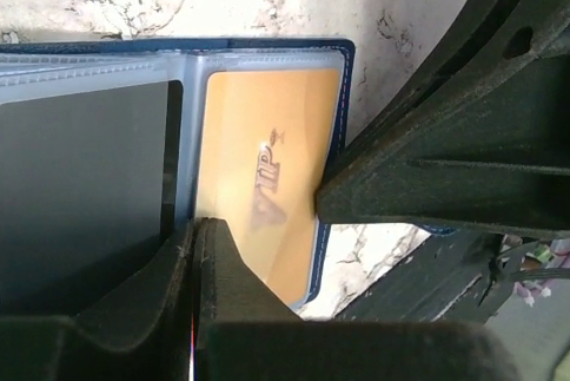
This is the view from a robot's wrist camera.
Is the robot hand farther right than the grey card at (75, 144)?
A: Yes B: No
A: Yes
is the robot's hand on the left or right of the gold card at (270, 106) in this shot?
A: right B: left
B: left
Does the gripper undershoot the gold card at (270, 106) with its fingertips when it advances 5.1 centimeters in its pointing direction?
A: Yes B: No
B: No
